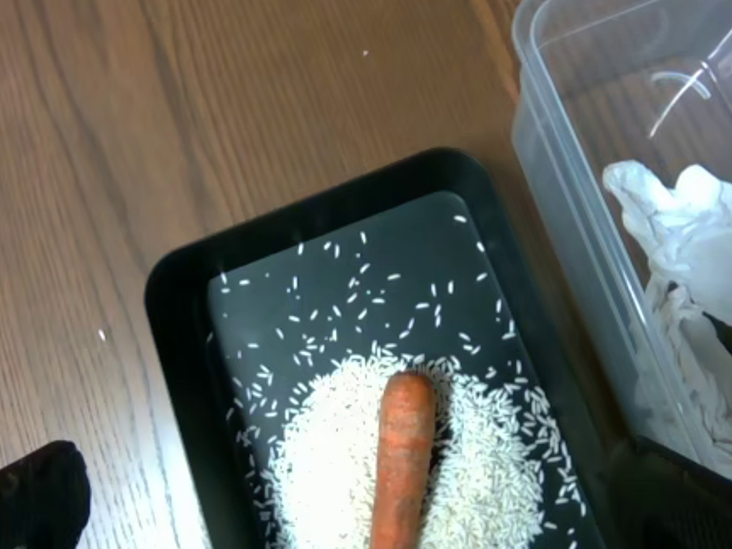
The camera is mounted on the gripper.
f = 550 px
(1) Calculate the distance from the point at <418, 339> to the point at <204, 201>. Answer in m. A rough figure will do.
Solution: 0.15
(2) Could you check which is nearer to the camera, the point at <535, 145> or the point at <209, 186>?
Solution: point at <535, 145>
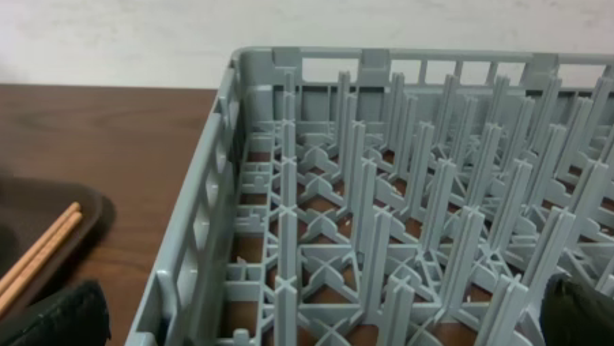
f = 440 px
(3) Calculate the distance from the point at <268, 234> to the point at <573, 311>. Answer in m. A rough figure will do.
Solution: 0.27
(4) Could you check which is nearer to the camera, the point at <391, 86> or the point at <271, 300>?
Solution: point at <271, 300>
